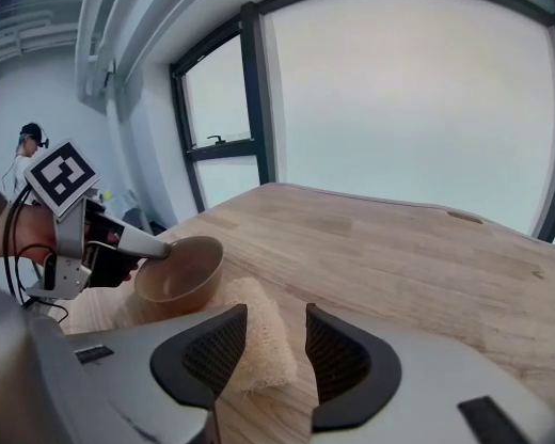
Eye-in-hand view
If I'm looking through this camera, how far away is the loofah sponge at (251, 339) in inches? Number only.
5.2
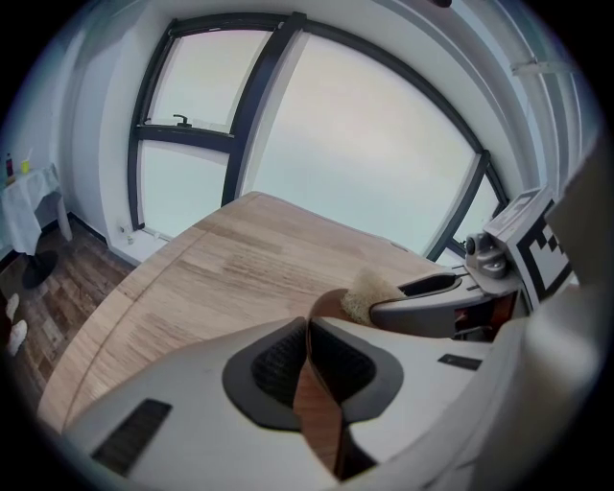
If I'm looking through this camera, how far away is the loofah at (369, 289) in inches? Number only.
5.3
